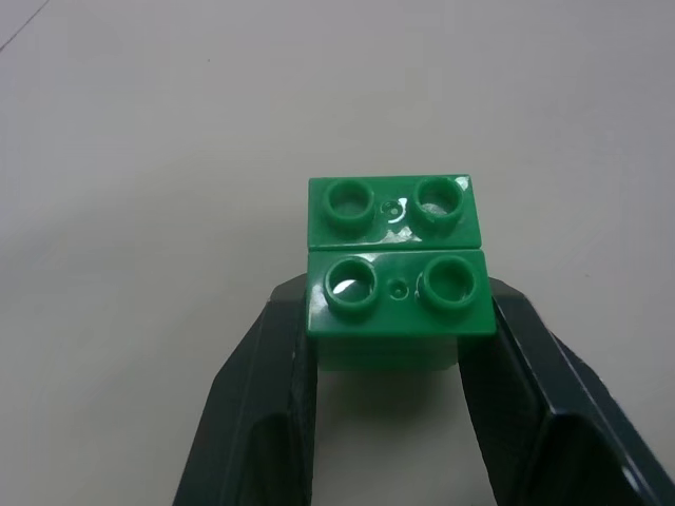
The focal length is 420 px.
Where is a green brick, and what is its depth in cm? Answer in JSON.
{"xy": [404, 211], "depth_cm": 8.3}
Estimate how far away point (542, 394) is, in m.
0.060
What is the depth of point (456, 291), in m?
0.076
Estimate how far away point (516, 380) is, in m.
0.064
